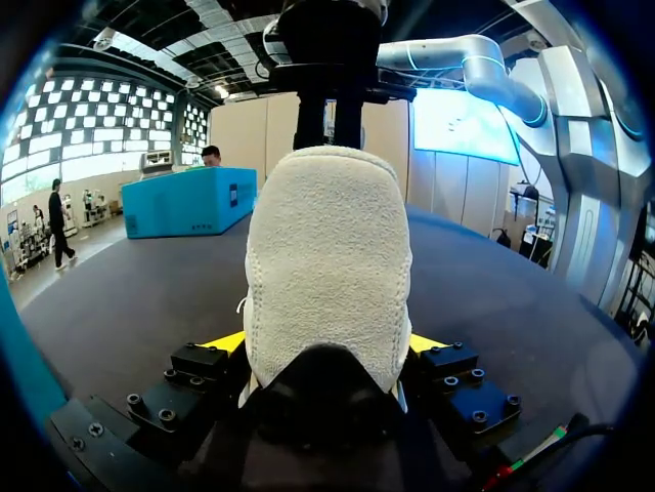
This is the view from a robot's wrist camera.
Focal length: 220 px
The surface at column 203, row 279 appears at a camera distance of 0.235 meters.
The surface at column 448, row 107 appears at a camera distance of 1.415 meters.
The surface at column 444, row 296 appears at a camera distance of 0.208 meters.
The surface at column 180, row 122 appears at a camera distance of 4.205 meters.
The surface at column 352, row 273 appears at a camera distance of 0.078 meters.
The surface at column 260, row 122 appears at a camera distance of 2.096 meters.
